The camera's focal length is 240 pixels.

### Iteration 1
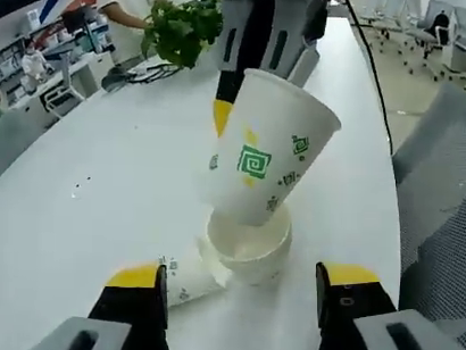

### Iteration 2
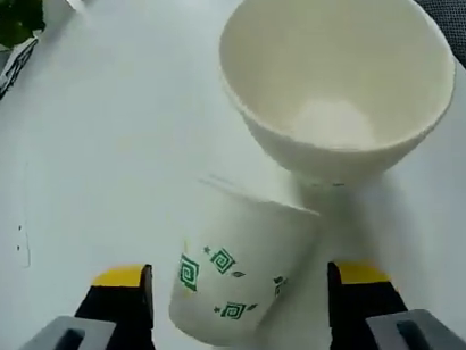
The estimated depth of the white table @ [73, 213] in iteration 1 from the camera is 40.4 cm.
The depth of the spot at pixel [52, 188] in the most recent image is 25.0 cm.
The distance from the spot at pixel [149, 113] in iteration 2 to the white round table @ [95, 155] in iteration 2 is 7.9 cm.
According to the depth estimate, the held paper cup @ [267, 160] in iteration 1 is 13.3 cm from the camera.
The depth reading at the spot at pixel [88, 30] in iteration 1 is 305.5 cm.
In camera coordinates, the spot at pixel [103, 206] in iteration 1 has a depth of 40.4 cm.
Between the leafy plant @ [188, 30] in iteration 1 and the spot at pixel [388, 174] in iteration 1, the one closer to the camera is the spot at pixel [388, 174] in iteration 1.
